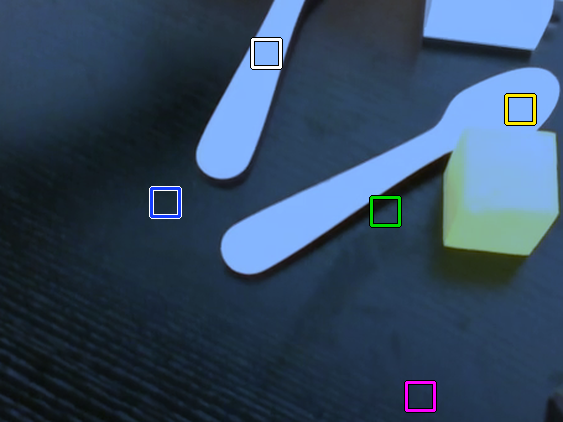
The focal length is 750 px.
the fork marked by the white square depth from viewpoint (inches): 13.4
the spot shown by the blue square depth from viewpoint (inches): 12.0
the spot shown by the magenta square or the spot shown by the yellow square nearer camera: spot shown by the magenta square
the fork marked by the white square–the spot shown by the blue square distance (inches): 3.4
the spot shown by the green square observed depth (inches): 12.1
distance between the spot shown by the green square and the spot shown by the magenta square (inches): 3.0
